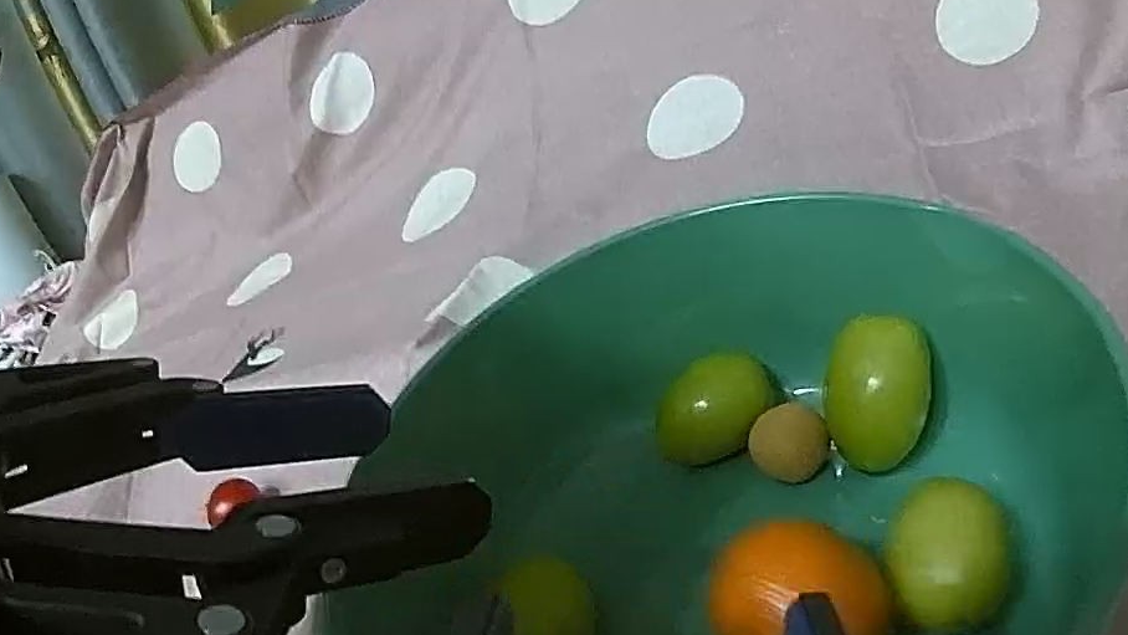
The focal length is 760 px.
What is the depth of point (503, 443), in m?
0.256
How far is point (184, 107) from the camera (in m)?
0.614
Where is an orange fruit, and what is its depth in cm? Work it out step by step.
Position in the image: (770, 564)
Opposite edges: (711, 626), (879, 567)
Apparent size = sqrt((879 - 711)^2 + (626 - 567)^2) = 178 px
Physical size: about 4.4 cm
Distance = focal length * physical size / apparent size = 760 * 4.4 / 178 = 18.8 cm
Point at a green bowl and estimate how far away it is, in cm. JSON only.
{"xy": [536, 402], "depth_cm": 26.4}
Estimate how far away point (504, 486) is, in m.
0.257
